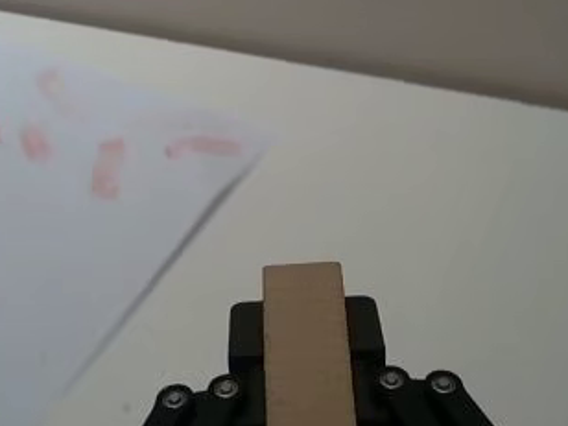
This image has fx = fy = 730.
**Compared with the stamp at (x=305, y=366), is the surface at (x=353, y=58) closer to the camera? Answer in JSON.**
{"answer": false}

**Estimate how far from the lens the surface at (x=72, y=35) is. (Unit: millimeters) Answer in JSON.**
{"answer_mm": 400}

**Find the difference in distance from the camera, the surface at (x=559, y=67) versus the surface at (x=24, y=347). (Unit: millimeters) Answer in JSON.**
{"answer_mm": 122}

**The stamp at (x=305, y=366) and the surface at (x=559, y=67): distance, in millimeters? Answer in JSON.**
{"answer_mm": 308}

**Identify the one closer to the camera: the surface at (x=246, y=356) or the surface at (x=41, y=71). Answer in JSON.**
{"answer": "surface at (x=246, y=356)"}

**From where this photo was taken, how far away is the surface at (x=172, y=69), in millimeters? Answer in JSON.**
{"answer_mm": 379}

